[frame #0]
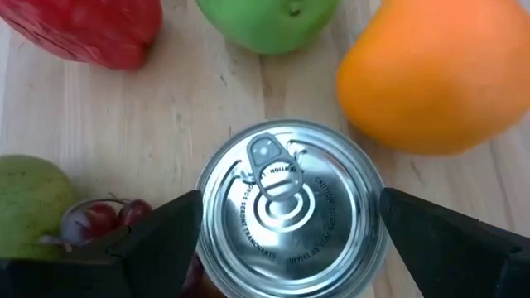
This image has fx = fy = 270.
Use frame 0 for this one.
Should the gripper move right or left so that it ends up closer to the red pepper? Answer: Left
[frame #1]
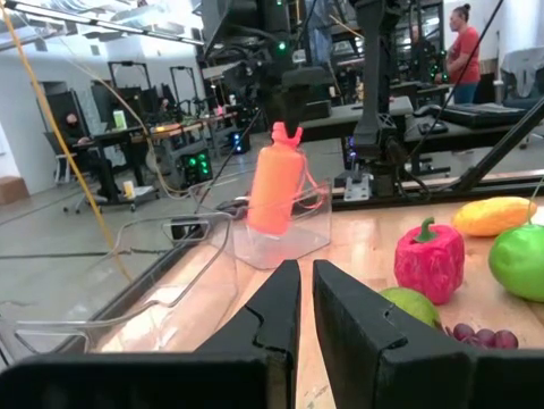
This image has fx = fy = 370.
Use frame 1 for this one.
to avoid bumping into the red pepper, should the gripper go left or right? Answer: Left
